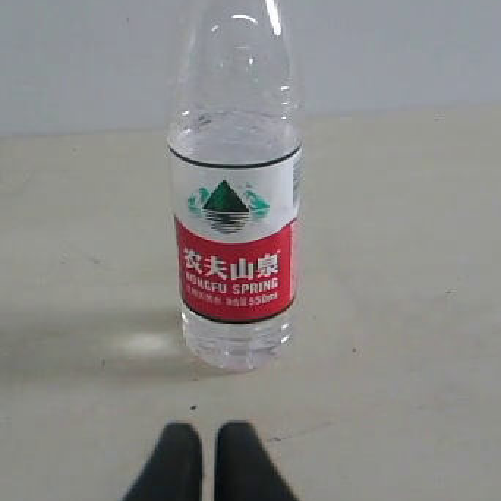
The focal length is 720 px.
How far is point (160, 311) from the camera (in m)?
0.438
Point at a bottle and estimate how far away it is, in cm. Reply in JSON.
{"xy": [233, 131], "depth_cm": 31.7}
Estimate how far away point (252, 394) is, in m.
0.377
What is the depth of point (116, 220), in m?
0.532
